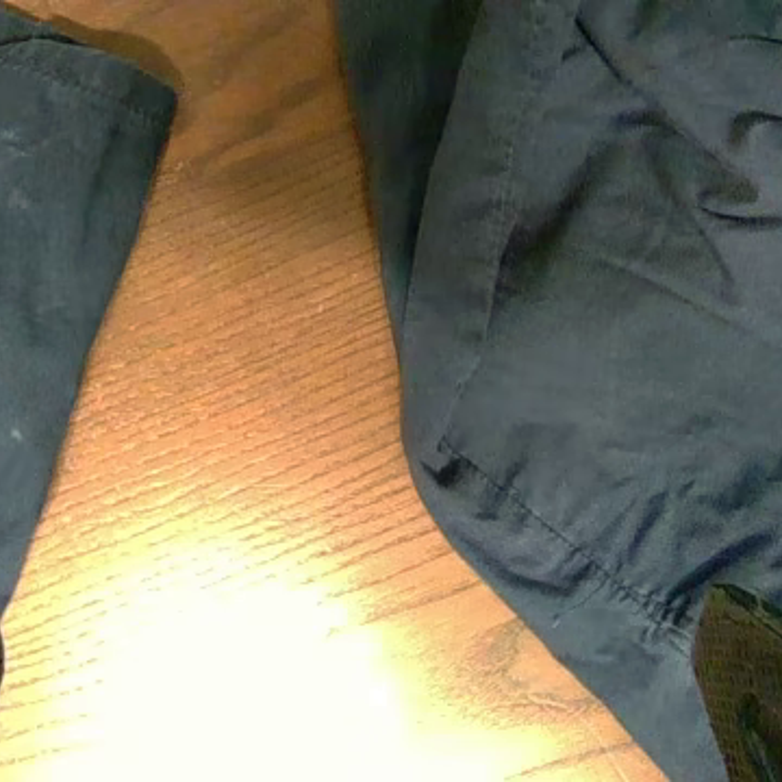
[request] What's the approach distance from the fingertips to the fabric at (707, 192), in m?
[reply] about 0.153 m
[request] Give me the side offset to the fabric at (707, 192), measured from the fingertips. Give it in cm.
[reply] 11.3 cm right
